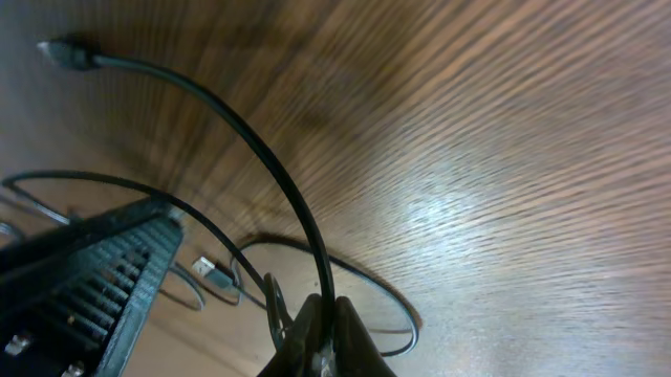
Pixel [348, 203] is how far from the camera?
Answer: Depth: 12.2 centimetres.
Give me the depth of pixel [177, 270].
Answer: Approximately 31.6 centimetres.
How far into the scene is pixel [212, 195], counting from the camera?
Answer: Roughly 16.4 centimetres.
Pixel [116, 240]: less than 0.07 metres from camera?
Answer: No
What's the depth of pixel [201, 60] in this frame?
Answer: It's roughly 9.8 centimetres from the lens.
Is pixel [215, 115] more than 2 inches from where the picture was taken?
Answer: Yes
